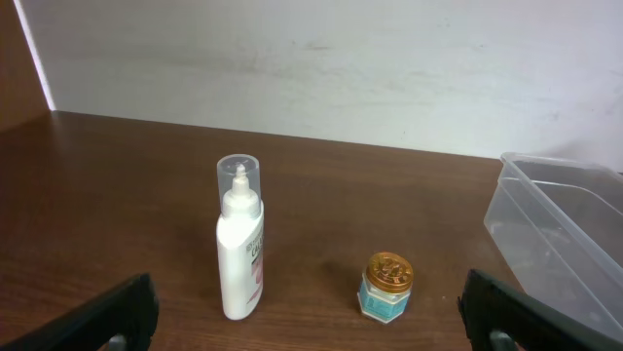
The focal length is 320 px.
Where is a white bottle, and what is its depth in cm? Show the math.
Pixel: (240, 219)
Opposite edges: (217, 237), (262, 237)
Span in pixels = 262 - 217 = 45 px
True span ≈ 3.4 cm
Depth = focal length * true span / span in pixels = 320 * 3.4 / 45 = 24.2 cm
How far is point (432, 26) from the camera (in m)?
0.52
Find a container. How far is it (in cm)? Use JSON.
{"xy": [555, 214], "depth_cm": 29.5}
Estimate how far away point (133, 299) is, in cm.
8.3
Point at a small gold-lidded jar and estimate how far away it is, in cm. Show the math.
Pixel: (384, 293)
Opposite edges: (374, 318), (397, 256)
Span in pixels = sqrt((397 - 374)^2 + (318 - 256)^2) = 66 px
True span ≈ 5.9 cm
Depth = focal length * true span / span in pixels = 320 * 5.9 / 66 = 28.6 cm
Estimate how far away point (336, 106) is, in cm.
60.3
